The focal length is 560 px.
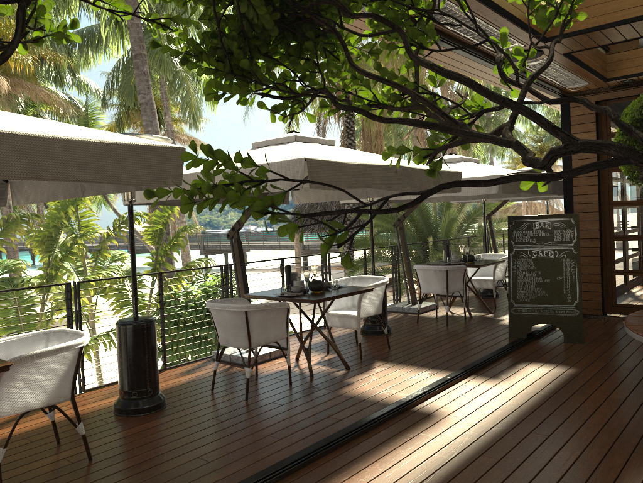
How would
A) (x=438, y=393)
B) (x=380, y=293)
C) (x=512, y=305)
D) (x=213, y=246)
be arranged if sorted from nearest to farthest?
(x=438, y=393)
(x=380, y=293)
(x=512, y=305)
(x=213, y=246)

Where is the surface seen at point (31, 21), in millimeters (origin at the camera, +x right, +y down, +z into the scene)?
(-494, -355, 947)

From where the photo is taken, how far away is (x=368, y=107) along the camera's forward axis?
3.39ft

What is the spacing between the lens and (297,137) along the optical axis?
509 centimetres

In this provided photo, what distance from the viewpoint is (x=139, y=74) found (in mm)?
12425

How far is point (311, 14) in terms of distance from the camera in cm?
101

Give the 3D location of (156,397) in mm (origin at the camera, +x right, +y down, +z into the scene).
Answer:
(-1302, 1312, 4397)

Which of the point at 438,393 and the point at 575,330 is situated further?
the point at 575,330

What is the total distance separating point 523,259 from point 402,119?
6.03 m

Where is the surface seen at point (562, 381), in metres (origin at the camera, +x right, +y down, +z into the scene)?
(2.03, 1.26, 4.68)

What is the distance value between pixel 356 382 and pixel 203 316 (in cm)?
701

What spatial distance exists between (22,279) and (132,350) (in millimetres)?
6711

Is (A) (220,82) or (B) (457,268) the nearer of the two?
(A) (220,82)

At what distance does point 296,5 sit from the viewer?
98 cm

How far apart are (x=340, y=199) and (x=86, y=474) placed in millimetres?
4142

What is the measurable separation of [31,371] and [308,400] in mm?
2087

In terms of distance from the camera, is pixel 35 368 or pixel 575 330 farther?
pixel 575 330

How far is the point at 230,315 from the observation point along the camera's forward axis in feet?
15.0

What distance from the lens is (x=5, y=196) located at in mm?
4559

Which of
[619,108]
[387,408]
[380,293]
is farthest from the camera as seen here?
[619,108]

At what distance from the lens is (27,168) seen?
2409mm

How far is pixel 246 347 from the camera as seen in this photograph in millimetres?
4609

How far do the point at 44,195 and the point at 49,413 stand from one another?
5.18ft
